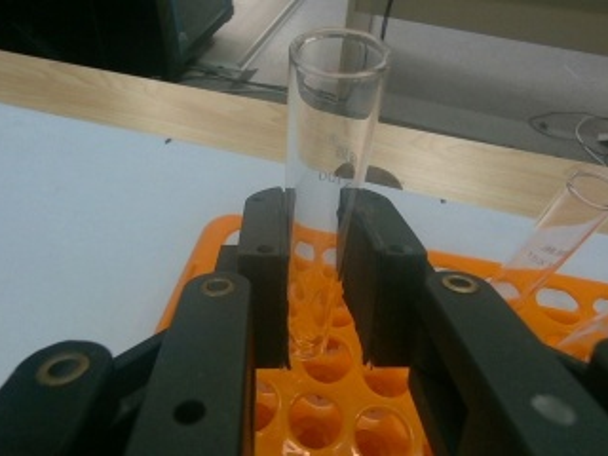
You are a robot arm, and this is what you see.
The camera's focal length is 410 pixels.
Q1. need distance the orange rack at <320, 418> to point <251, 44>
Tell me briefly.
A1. ~195.3 centimetres

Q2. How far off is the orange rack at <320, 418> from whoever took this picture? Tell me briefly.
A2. Somewhere near 14.1 centimetres.

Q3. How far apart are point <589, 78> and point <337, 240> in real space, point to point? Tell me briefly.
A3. Somewhere around 216.2 centimetres.

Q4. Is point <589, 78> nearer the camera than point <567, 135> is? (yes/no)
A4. No.

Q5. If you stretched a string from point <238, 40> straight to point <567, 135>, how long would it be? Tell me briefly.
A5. That's roughly 139.3 centimetres.

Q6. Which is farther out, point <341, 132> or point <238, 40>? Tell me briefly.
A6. My answer is point <238, 40>.

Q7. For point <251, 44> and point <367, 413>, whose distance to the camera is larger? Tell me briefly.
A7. point <251, 44>

